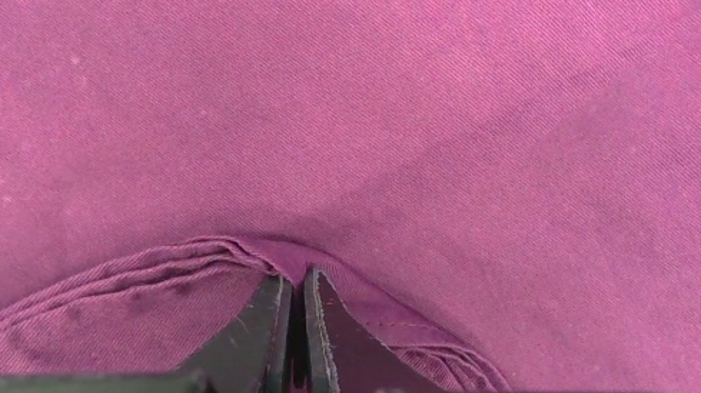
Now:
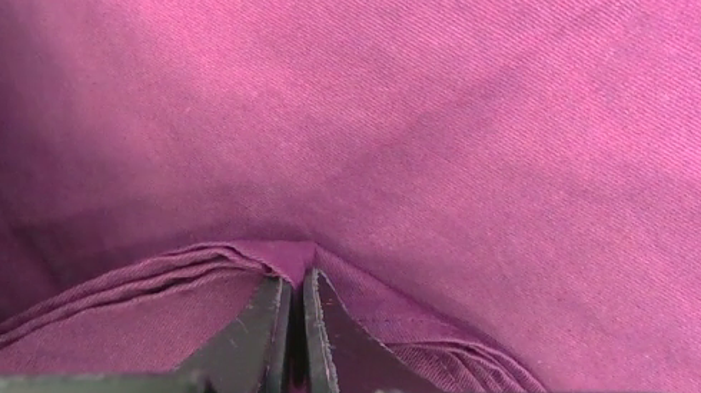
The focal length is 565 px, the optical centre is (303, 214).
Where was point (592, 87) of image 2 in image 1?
[578, 136]
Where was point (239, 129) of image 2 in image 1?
[257, 138]
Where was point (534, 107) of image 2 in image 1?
[531, 147]
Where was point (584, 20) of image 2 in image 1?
[577, 80]
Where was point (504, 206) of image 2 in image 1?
[497, 231]
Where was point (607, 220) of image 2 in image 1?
[579, 248]
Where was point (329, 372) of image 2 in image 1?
on the gripper
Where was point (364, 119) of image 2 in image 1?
[383, 141]
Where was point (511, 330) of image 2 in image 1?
[492, 344]
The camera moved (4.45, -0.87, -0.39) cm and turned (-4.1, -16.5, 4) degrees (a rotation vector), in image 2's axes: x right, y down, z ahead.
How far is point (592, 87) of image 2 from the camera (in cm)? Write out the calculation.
In image 1: (578, 136)
Lens distortion: small
With the camera's turn undone = (578, 136) rotated by (4.1, 16.5, -4) degrees = (817, 42)
Shift in x = 817 - 592 = 225 px
Pixels from centre = 817 - 303 = 514 px
Depth = (focal length × move right - pixels from centre × move ahead) / shift = (565 × 4.45 - 514 × (-0.39)) / 225 = (2514.25 - (-200.46)) / 225 = 2714.71 / 225 = 12.1 cm
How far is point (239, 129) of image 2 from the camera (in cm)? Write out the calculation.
In image 1: (257, 138)
Lens distortion: small
With the camera's turn undone = (257, 138) rotated by (4.1, 16.5, -4) degrees = (415, 92)
Shift in x = 415 - 239 = 176 px
Pixels from centre = 415 - 303 = 112 px
Depth = (focal length × move right - pixels from centre × move ahead) / shift = (565 × 4.45 - 112 × (-0.39)) / 176 = (2514.25 - (-43.68)) / 176 = 2557.93 / 176 = 14.5 cm
